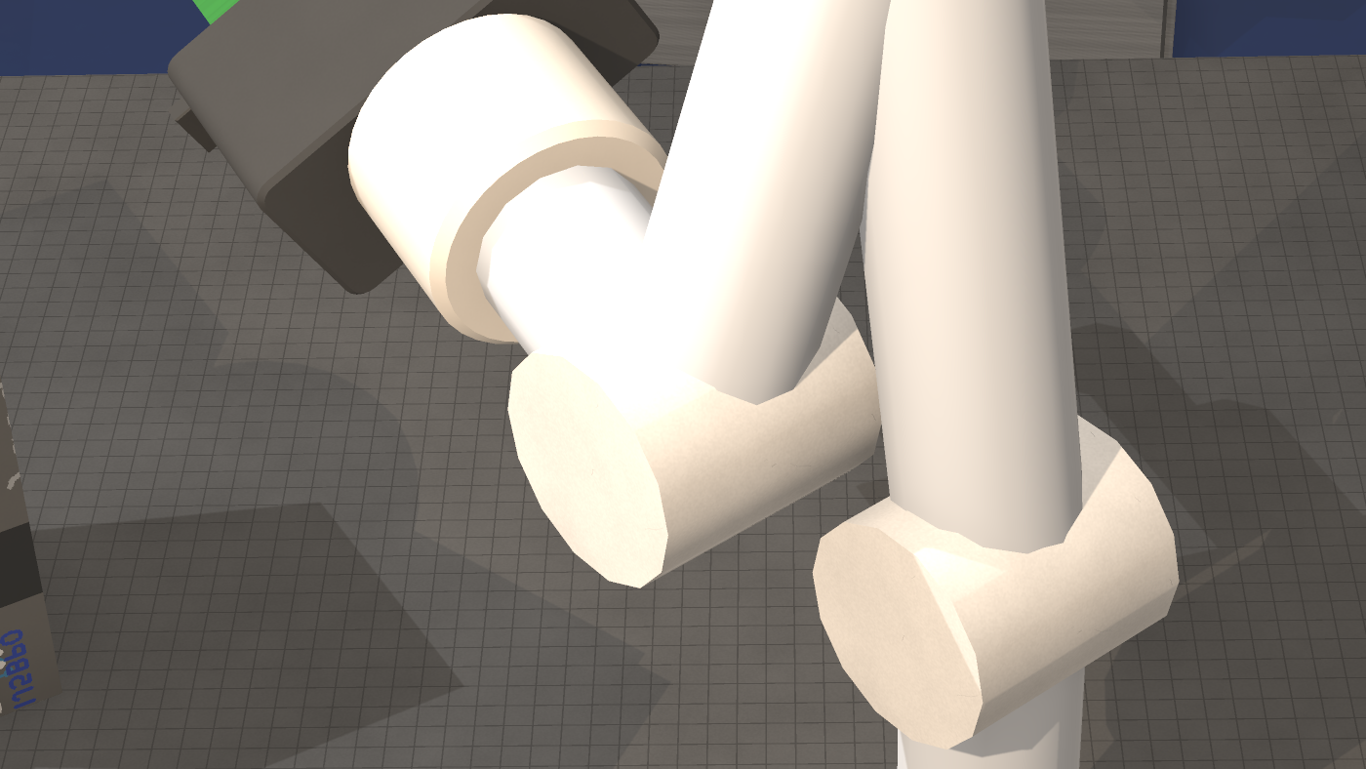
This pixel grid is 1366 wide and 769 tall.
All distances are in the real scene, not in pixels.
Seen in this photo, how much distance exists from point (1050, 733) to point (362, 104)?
0.236m

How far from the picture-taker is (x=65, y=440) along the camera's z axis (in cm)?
113.4

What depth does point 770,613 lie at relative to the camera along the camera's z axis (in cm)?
105.3

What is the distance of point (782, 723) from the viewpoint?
1.013 metres

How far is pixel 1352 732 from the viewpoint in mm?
1003

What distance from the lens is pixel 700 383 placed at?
76.5 cm

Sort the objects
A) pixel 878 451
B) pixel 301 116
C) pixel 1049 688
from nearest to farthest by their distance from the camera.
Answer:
1. pixel 1049 688
2. pixel 301 116
3. pixel 878 451

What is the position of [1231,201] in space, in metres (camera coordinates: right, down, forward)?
(0.202, -0.067, 1.225)

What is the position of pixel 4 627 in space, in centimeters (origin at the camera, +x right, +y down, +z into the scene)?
(-20.5, 7.4, 100.7)

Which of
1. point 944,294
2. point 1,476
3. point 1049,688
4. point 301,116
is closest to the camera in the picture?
point 944,294

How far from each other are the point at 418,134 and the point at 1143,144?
0.489 m

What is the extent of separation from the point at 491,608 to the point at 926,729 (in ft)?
0.908

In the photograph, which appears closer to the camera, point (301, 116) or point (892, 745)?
point (301, 116)

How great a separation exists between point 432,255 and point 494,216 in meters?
0.018

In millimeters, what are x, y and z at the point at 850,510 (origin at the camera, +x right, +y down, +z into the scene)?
(55, 41, 1092)

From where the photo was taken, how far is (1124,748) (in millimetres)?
1000

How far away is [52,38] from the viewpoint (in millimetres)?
2825

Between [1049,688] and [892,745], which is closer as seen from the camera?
[1049,688]

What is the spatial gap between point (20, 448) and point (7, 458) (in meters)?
0.160

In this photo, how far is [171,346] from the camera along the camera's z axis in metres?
1.174

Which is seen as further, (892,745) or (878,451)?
(878,451)

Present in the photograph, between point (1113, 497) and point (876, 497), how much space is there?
296mm

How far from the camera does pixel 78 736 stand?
1.018m
